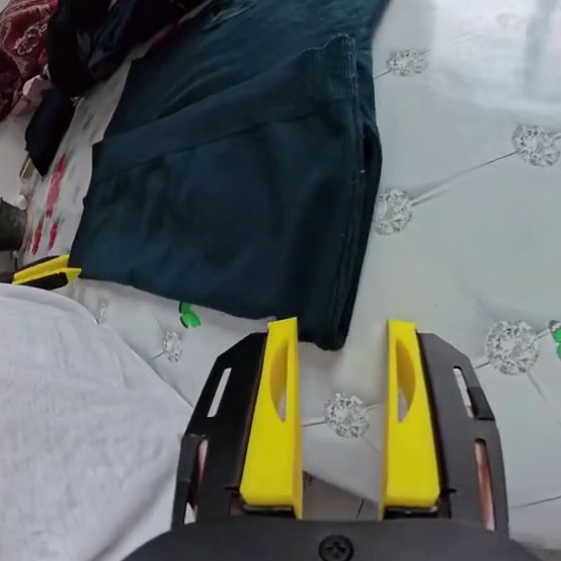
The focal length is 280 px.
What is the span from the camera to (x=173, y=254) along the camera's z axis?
284 mm

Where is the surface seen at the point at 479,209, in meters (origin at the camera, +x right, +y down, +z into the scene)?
(0.126, -0.052, 0.154)

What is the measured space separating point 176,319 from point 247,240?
12.2 centimetres

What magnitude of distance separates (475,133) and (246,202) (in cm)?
18.5

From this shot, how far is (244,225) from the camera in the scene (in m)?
0.238

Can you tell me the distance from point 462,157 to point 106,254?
423 millimetres

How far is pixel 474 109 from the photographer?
16.0 cm

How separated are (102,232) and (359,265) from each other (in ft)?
1.273

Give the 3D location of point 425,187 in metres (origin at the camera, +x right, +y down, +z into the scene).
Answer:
(0.096, -0.067, 0.174)

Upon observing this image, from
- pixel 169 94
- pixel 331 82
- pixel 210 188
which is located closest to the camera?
pixel 331 82

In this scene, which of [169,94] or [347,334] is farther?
[169,94]

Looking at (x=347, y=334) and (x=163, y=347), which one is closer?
(x=347, y=334)

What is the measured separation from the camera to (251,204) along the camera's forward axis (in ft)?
0.777

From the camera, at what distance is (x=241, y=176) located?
0.810 ft

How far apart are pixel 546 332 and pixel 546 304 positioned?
0.018 metres

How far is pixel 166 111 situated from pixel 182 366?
32.6 cm

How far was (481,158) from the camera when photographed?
15.5 centimetres

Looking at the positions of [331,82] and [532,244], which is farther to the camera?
[331,82]

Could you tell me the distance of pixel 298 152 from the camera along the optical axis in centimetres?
21.5

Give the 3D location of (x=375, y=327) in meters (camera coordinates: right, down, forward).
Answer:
(0.062, 0.030, 0.177)

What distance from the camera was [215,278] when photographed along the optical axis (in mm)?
248

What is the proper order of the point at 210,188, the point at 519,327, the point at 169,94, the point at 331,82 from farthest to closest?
the point at 169,94
the point at 210,188
the point at 331,82
the point at 519,327

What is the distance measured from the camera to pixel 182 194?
0.933 ft
